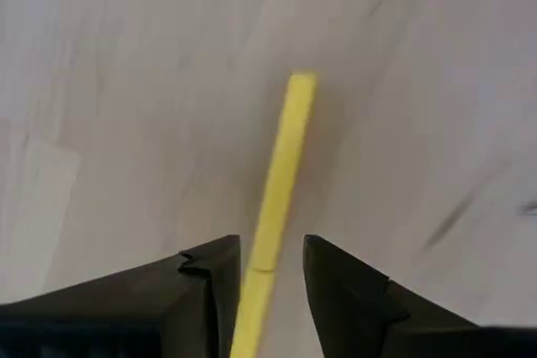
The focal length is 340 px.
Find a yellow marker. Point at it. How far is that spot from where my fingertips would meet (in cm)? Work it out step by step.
Where the fingertips would meet: at (261, 251), depth ≈ 11.0 cm
Yellow marker: at (281, 157), depth ≈ 12.7 cm
Forward = object depth − fingertip depth = 12.7 − 11.0 = 1.7 cm
Right of the fingertips ≈ 0.9 cm
Down from the fingertips ≈ -3.2 cm
Distance = √(forward² + right² + down²) = √(1.7² + 0.9² + (-3.2)²) = 3.7 cm
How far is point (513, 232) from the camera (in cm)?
12.5
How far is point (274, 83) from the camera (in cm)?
12.5
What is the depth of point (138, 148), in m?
0.14
